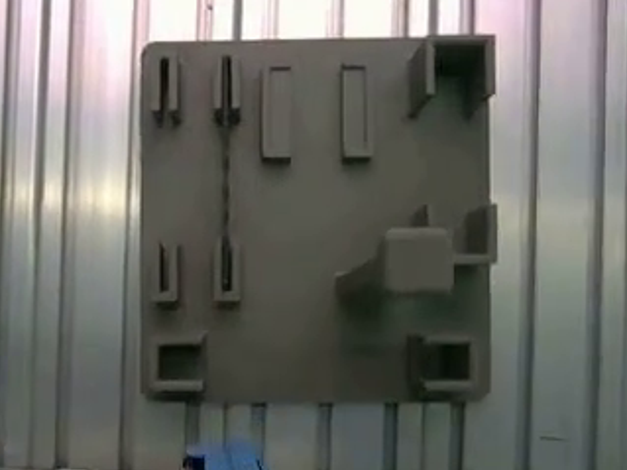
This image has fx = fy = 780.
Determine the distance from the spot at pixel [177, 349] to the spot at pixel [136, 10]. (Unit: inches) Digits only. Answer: 8.5
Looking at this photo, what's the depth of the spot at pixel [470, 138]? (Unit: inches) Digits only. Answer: 19.6
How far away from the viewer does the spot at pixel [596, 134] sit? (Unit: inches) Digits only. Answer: 20.3
